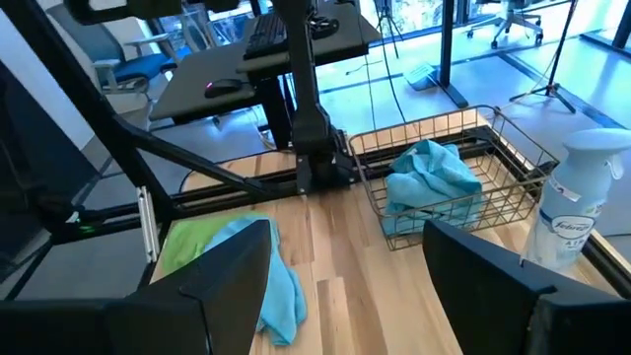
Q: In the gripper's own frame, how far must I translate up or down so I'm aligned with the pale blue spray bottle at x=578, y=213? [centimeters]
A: down: 10.7 centimeters
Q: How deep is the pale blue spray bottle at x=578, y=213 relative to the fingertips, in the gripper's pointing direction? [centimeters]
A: 22.3 centimeters
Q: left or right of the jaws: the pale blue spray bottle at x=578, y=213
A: right
